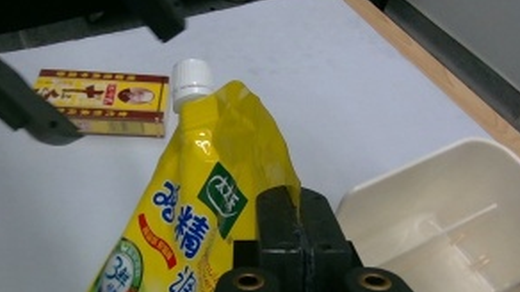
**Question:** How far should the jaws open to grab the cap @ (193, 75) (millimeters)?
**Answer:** About 18 mm across.

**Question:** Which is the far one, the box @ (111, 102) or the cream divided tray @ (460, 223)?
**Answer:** It would be the box.

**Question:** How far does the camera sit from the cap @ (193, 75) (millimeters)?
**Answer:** The camera is 178 mm from the cap @ (193, 75).

